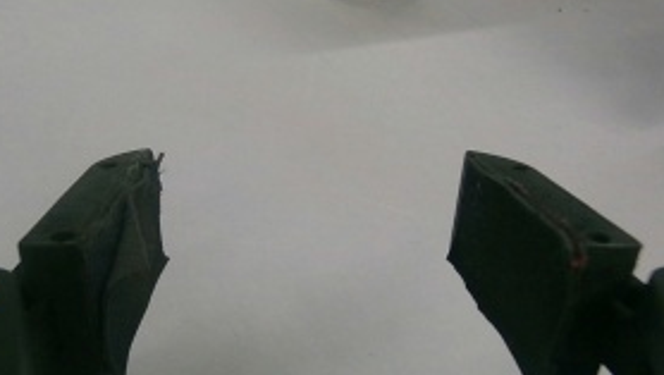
> Is pixel (323, 283) nearer the camera than pixel (185, 132), or is it the reverse?
pixel (323, 283)
> How far away from the viewer does pixel (588, 108) sit, in inches?
11.4 in
> From where this photo was taken, how far away is pixel (170, 275), in inches?
6.1 in
> Please report the distance between the lens and pixel (240, 3). [inches]
11.1 in
> Which has more distance from the camera: pixel (123, 29) or pixel (268, 333)?
pixel (123, 29)
> I need the actual distance from pixel (185, 132) to pixel (240, 3), not the on-screen one. [inches]
4.4 in
> How far from pixel (588, 108) is pixel (323, 283), in inches?
7.8 in
